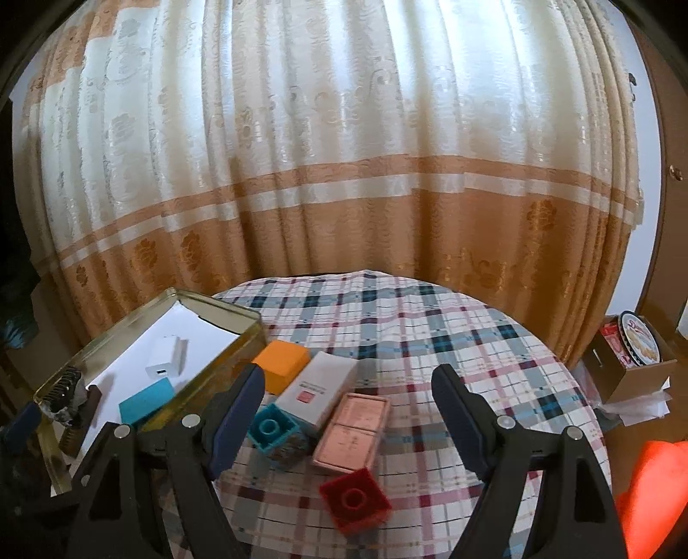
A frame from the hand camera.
Question: I'd like the distance from the camera to the spot at x=428, y=111. Tell me briefly.
Answer: Roughly 0.350 metres.

Question: The checked tablecloth at x=451, y=326 — depth? Answer in a sentence.
Answer: Its depth is about 0.286 metres.

Question: Could you work out the distance between the spot at x=394, y=287 and the checked tablecloth at x=451, y=326? Answer in a sentence.
Answer: It comes to 0.114 metres.

Question: From the camera's point of view, how much farther is the spot at x=285, y=243 than the spot at x=383, y=380? Answer in a sentence.
Answer: The spot at x=285, y=243 is farther by 0.240 metres.

Question: Of the spot at x=221, y=434 and the spot at x=362, y=437, which has the smaller depth? Tell me briefly.
Answer: The spot at x=221, y=434, it seems.

Question: Tell me which of the spot at x=414, y=478 and the spot at x=394, y=287 is more distant from the lens. Answer in a sentence.
Answer: The spot at x=394, y=287 lies farther out.

Question: distance between the spot at x=383, y=380 and the spot at x=428, y=111? Tell me briefly.
Answer: Estimated: 0.419 metres.

